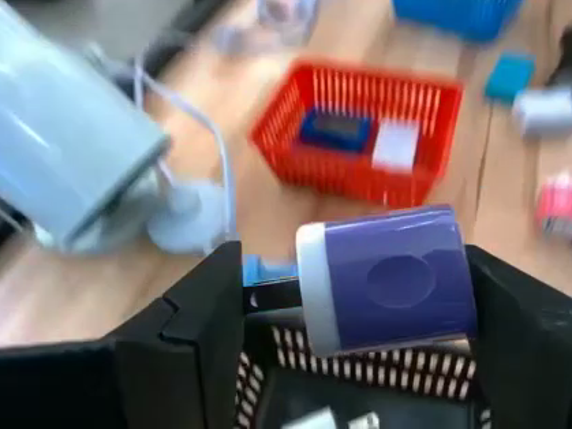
Prompt: width of the small block at (509,78) more than 82 millimetres? (yes/no)
Response: No

Prompt: Does the small block at (509,78) have to shift right or left so it's in the horizontal middle of the photo?
Response: Left

